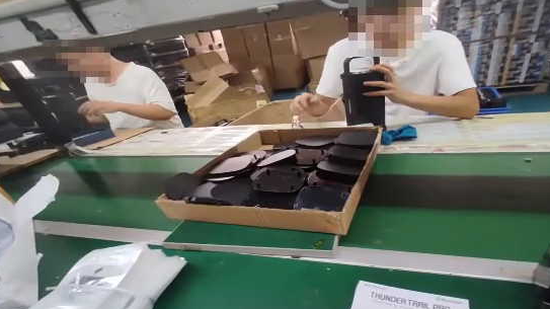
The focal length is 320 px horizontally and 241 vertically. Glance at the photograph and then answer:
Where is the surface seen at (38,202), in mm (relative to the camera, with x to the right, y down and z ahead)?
(-390, 107, 547)

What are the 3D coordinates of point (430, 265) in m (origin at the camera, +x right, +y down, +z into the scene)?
(0.208, 0.195, 0.388)

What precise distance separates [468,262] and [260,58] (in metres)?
5.265

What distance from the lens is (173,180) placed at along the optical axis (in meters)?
0.664

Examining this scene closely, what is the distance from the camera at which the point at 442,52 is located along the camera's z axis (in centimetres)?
96.3

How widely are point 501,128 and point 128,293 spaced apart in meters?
0.946

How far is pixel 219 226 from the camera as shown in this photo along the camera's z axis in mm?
549

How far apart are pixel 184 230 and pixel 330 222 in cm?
27.6

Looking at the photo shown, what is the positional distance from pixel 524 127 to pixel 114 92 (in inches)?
66.35

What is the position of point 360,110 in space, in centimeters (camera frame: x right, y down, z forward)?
(23.4, -15.4, 87.5)

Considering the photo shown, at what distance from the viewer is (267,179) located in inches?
23.08

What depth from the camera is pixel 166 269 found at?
0.440 m

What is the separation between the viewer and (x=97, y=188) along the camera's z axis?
4.257 ft

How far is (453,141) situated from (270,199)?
53.0 cm

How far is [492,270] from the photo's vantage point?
36.2 centimetres

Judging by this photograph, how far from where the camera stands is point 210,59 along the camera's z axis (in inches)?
190.02

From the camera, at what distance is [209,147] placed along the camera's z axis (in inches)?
40.92

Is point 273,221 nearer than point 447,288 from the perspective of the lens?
No

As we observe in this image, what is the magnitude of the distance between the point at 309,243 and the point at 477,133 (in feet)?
2.117
